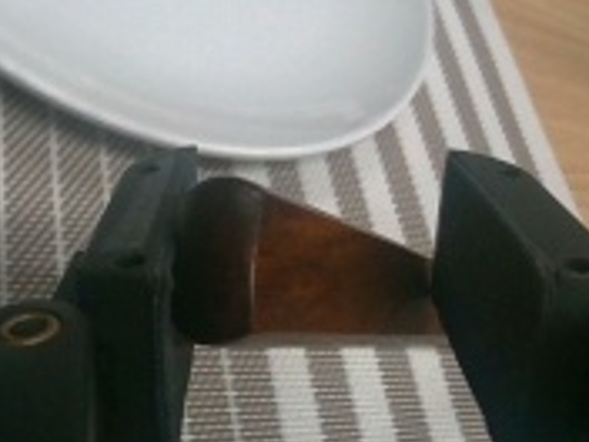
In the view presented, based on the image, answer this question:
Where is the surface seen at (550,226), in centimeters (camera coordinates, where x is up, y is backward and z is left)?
(0.0, -8.8, -3.0)

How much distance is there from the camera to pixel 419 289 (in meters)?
0.12

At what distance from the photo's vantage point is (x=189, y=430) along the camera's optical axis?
0.16 m

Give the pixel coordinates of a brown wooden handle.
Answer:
(306, 279)

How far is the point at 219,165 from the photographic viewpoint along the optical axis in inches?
8.00

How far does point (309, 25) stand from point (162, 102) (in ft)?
0.26

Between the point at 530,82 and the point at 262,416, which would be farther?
the point at 530,82

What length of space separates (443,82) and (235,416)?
0.16 m

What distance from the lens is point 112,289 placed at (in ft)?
0.25

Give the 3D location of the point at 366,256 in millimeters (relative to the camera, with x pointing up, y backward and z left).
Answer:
(-5, -111, -11)

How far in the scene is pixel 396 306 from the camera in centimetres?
11.4

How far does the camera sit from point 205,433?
0.17 m

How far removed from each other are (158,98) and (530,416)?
135 mm

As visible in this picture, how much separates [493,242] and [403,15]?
18.5 centimetres

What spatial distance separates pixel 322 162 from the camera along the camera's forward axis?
22.5 cm

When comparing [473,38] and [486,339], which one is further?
[473,38]

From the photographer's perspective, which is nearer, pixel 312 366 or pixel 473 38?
pixel 312 366

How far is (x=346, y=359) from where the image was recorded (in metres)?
0.20
